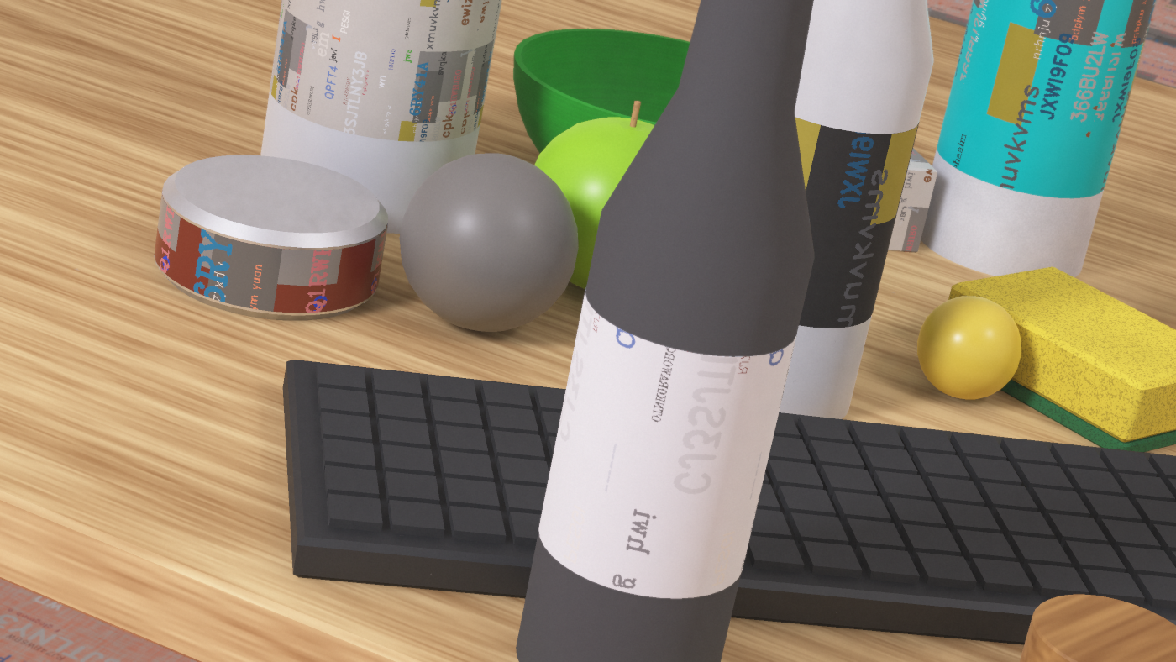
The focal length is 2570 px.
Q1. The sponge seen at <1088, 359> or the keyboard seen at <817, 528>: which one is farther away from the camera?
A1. sponge

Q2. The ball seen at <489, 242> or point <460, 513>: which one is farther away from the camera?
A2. ball seen at <489, 242>

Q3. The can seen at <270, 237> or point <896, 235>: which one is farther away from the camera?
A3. point <896, 235>

